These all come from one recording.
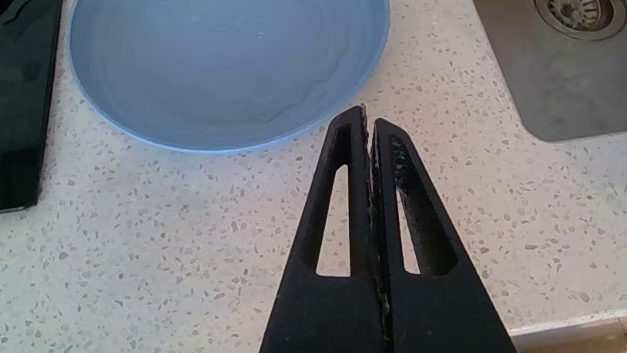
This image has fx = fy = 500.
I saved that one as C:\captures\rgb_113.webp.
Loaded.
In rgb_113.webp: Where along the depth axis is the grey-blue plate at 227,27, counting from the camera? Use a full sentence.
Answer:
The grey-blue plate at 227,27 is at a depth of 35.5 cm.
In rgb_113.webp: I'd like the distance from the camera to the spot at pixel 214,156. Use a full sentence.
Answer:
The estimated depth of the spot at pixel 214,156 from the camera is 31.2 cm.
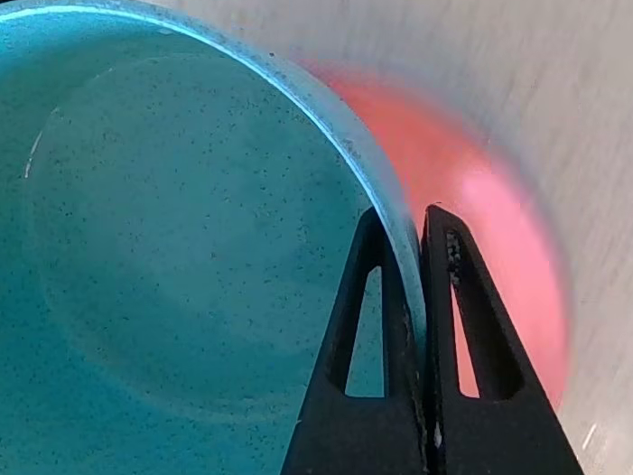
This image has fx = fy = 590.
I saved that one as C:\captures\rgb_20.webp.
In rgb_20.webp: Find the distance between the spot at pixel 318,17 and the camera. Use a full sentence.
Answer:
Measured from the camera, the spot at pixel 318,17 is 21.7 cm away.
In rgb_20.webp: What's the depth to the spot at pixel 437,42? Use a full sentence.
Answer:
The distance from the camera to the spot at pixel 437,42 is 21.7 cm.
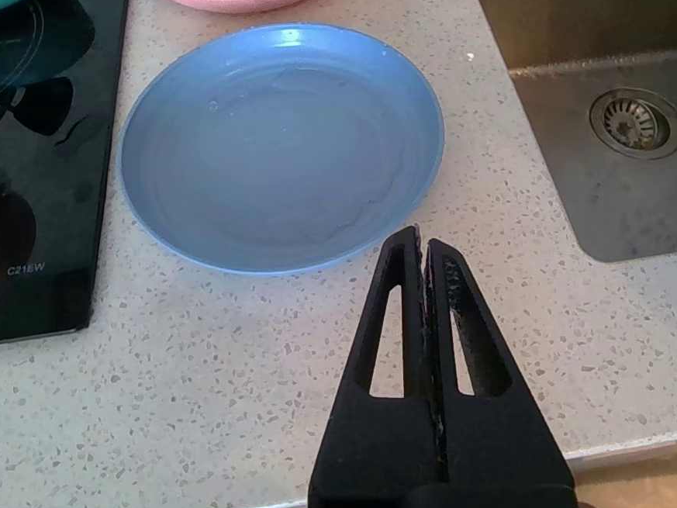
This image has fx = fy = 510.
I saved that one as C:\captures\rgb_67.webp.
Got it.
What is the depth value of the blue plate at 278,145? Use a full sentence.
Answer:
From the lens, the blue plate at 278,145 is about 36.6 cm away.
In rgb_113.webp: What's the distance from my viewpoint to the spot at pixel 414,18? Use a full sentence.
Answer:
The camera is separated from the spot at pixel 414,18 by 35.3 cm.
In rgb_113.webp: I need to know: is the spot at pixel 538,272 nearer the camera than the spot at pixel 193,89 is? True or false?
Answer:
true
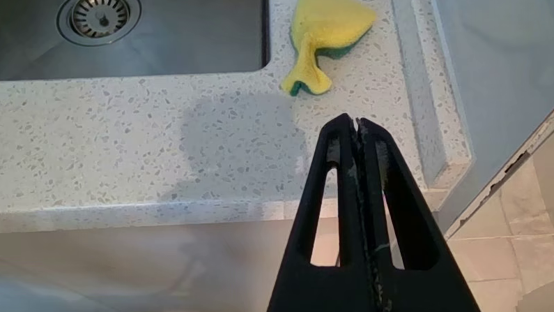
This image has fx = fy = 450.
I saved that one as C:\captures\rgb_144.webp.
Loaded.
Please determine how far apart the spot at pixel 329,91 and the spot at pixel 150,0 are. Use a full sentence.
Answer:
The segment joining the spot at pixel 329,91 and the spot at pixel 150,0 has a length of 45.5 cm.
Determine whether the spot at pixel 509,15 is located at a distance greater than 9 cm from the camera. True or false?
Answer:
true
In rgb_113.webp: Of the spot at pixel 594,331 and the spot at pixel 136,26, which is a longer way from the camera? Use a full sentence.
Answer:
Ranking the spot at pixel 594,331 and the spot at pixel 136,26 by depth, the farther comes out as the spot at pixel 136,26.
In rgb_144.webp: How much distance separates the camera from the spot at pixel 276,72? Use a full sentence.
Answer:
Seen from the camera, the spot at pixel 276,72 lies at a depth of 33.9 cm.
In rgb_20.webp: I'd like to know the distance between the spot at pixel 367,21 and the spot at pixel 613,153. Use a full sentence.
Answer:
Measured point to point, the spot at pixel 367,21 and the spot at pixel 613,153 are 10.8 cm apart.
